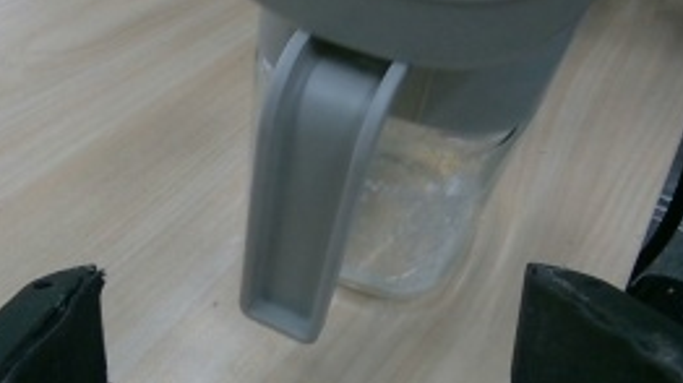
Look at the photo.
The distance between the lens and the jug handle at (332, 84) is 10.8 cm.
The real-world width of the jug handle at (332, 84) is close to 2.2 cm.
